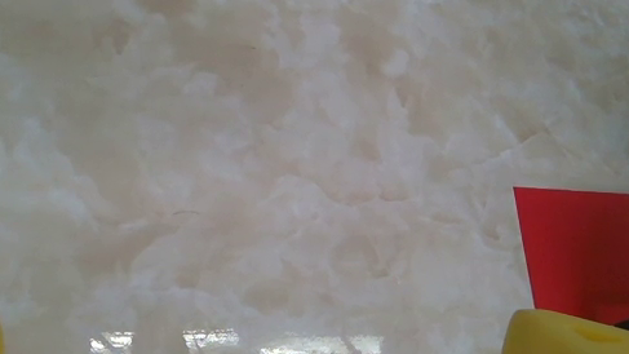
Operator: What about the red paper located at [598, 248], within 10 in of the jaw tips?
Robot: No
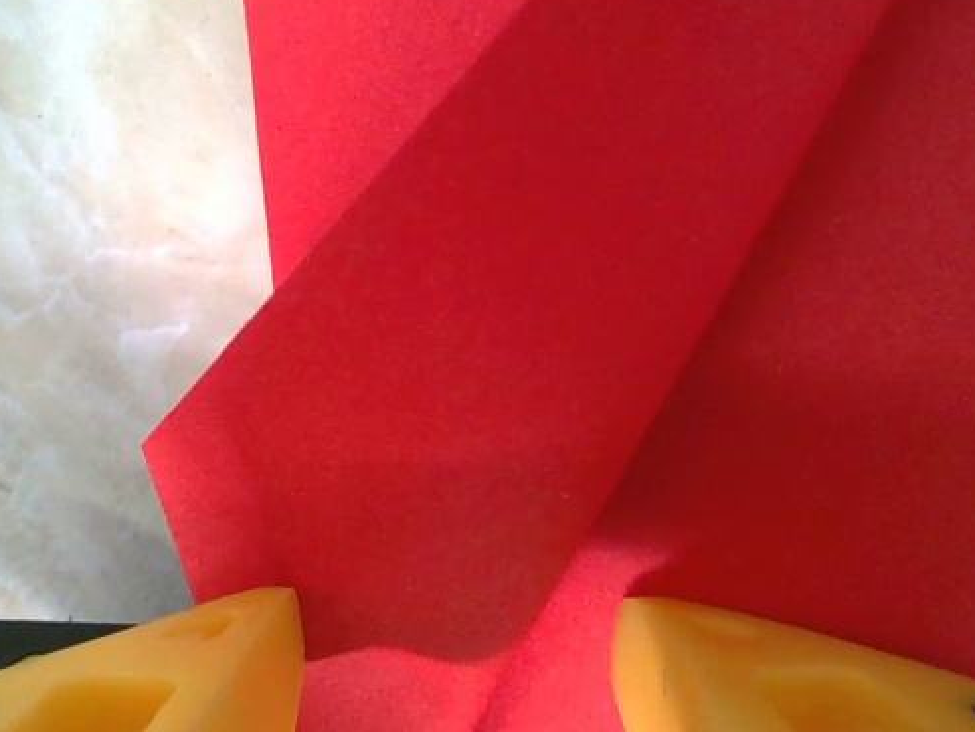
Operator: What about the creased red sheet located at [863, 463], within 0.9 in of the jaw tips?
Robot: No
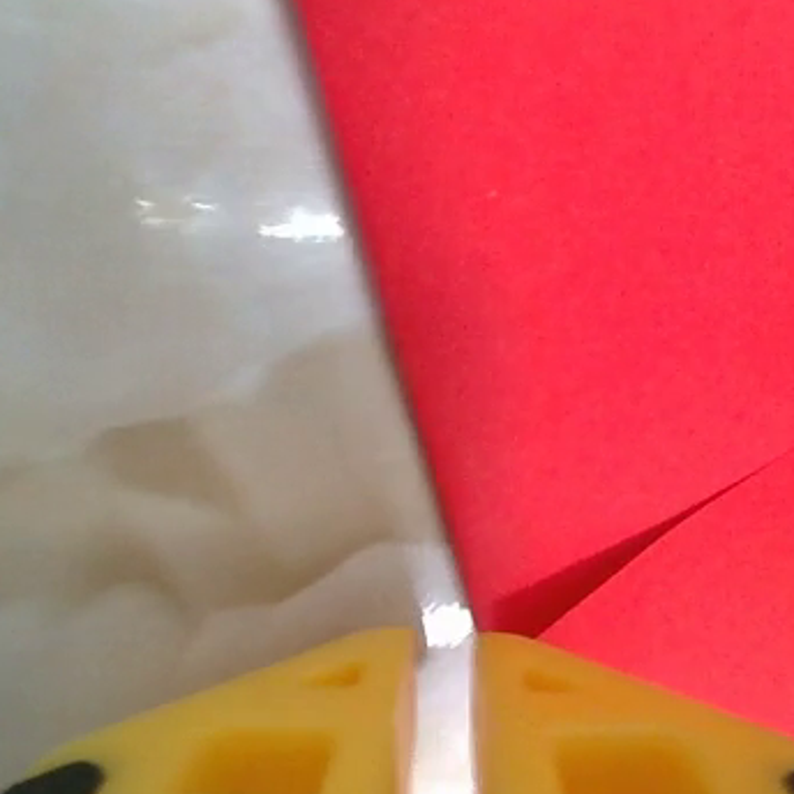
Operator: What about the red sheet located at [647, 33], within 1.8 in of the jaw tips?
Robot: No
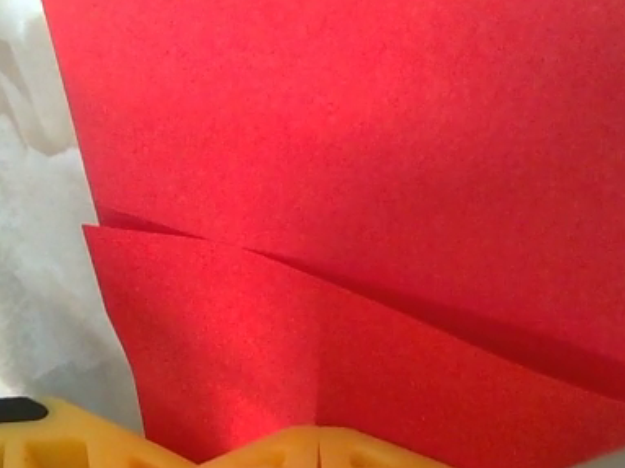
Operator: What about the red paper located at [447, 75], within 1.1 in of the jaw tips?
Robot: No
